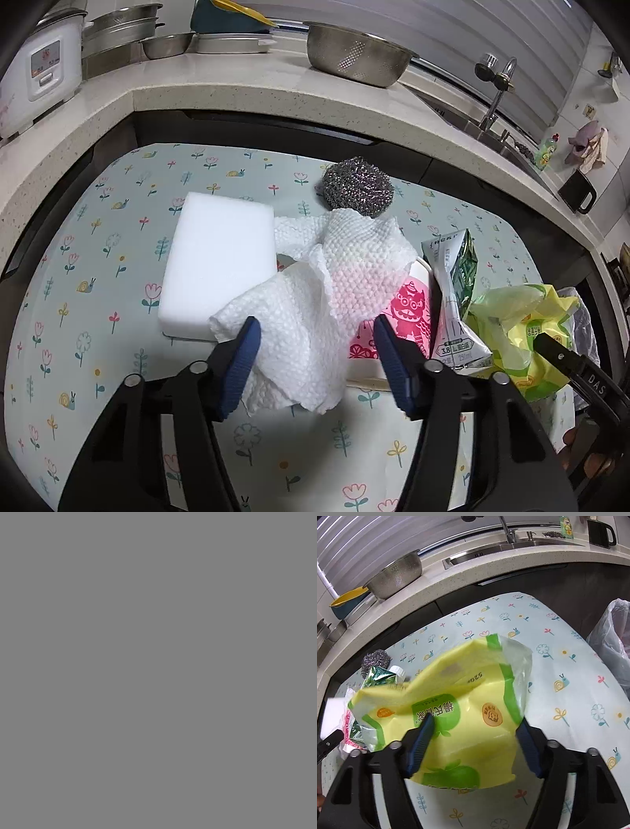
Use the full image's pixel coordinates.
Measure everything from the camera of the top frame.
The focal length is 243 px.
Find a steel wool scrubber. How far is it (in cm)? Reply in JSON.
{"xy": [358, 187], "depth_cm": 21.7}
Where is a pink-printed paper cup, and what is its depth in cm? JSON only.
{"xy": [397, 315], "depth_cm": 12.8}
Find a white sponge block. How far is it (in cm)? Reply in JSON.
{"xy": [216, 268], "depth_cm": 13.7}
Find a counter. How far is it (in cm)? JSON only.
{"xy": [235, 94], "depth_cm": 25.8}
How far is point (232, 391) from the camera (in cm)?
7.2
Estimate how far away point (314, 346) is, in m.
0.12
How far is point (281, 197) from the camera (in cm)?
23.3
